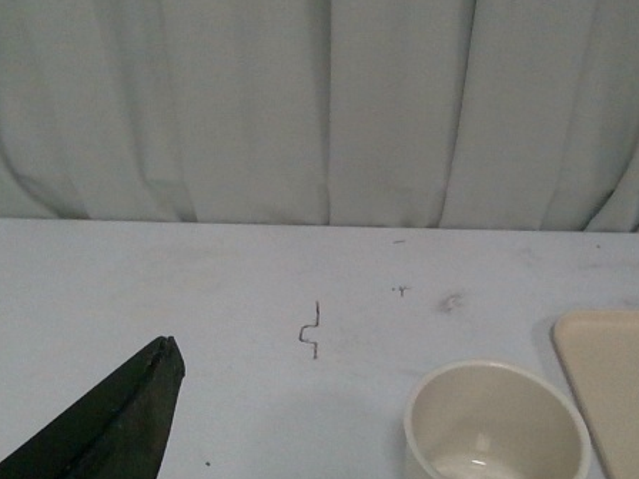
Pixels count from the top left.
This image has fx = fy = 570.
Identify whichever of the mug at (492,462) and pixel (422,39) lies farther from the camera. Answer in a sentence. Pixel (422,39), it's more distant.
How far is pixel (197,104) from me, looking through this camera? Tell me briefly. Around 20.8 inches.
what depth is pixel (19,49) at
Answer in a sentence. Pixel (19,49) sits about 20.4 inches away.
Please tell me whether pixel (173,0) or pixel (72,157) is farther from the camera. Answer in a sentence. That would be pixel (72,157).
